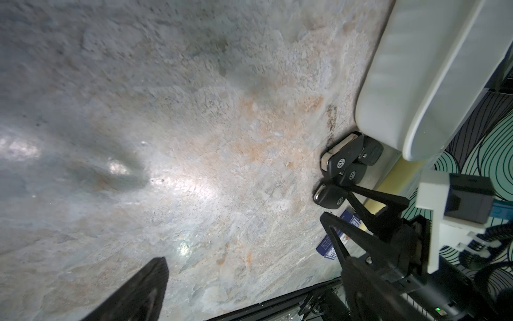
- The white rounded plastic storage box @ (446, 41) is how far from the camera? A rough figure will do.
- 13 cm
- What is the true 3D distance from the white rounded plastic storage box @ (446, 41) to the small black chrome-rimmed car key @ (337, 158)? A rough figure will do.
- 12 cm
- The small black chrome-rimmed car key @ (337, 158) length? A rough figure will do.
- 6 cm
